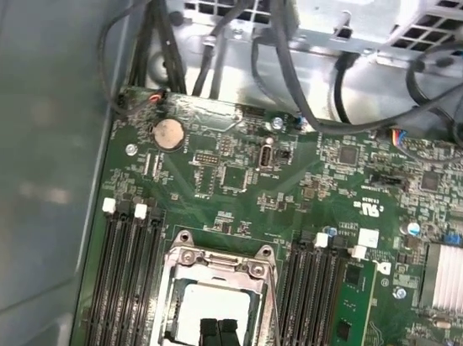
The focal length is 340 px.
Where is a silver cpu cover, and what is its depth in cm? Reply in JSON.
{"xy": [206, 283], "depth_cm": 21.7}
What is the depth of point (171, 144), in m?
0.221
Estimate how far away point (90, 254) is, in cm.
22.4
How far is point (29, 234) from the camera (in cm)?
14.9
